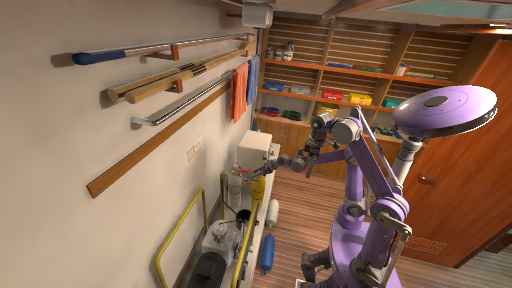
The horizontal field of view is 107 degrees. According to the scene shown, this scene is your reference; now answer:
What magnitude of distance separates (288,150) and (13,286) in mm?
2582

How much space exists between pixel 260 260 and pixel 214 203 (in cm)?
64.9

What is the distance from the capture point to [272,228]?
2.056 m

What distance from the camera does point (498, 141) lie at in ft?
3.937

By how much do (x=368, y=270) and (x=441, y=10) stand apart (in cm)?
142.9

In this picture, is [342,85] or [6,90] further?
[342,85]

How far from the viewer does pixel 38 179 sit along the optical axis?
400mm

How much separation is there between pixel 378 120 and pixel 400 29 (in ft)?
3.666

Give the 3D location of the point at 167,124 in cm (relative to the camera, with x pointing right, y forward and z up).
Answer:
(-36.7, 79.7, 8.1)

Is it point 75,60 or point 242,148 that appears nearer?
point 75,60

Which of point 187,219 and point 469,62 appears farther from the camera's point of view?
point 469,62

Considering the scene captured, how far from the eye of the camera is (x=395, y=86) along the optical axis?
2.458 metres

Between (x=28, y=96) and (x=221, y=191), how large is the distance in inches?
46.44

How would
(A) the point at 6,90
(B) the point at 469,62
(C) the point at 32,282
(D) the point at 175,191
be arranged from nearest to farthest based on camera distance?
1. (A) the point at 6,90
2. (C) the point at 32,282
3. (D) the point at 175,191
4. (B) the point at 469,62

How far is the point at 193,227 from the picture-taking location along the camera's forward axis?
1.299 meters

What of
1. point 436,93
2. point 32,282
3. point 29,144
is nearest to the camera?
point 29,144

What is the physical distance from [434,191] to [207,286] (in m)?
1.735

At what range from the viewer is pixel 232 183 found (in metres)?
1.556

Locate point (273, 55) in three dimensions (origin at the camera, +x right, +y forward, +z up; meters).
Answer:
(0.219, 2.410, 1.110)

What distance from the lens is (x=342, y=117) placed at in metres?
2.816

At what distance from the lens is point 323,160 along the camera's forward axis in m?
1.098

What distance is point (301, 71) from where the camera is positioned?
8.583 ft

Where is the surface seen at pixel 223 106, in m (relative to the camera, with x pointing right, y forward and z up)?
(-0.241, 1.424, 0.278)
